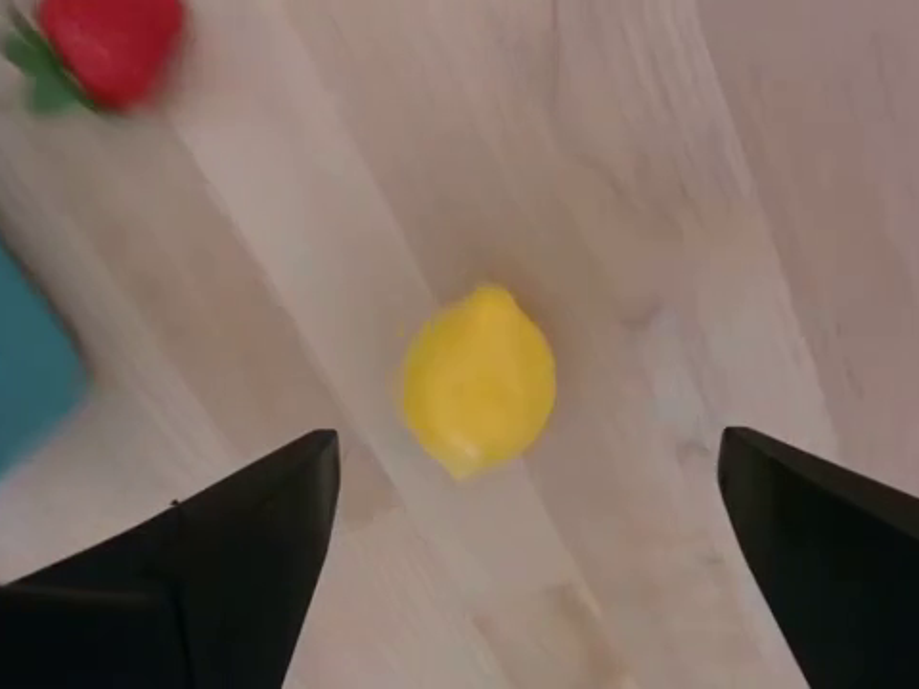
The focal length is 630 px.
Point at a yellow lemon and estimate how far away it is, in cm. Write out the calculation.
Position in the image: (479, 360)
Opposite edges: (414, 430), (545, 337)
Span in pixels = √((545 − 414)² + (430 − 337)²) = 161 px
Real span ≈ 4.4 cm
Distance = focal length × real span / span in pixels = 630 × 4.4 / 161 = 17.2 cm
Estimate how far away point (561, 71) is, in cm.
16.4
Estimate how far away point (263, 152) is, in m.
0.181
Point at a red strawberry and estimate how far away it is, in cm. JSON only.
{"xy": [96, 56], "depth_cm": 15.1}
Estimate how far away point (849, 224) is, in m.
0.171
